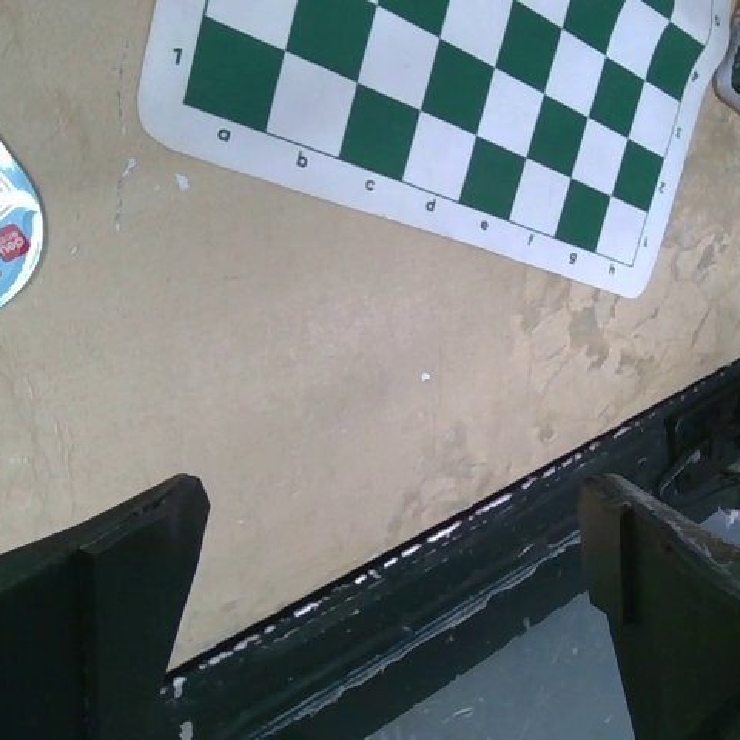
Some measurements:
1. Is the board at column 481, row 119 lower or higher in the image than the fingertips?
Higher
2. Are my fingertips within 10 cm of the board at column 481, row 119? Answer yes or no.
No
